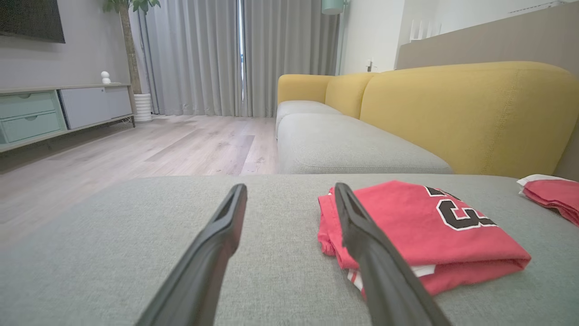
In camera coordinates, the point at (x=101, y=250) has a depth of 256 millimeters.
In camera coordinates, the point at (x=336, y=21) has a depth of 3215 millimeters.
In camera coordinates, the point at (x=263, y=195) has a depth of 381 millimeters.
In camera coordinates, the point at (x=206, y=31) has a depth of 3192 millimeters.
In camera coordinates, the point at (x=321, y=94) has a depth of 2712 millimeters.
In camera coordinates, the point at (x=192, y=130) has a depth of 2566 millimeters.
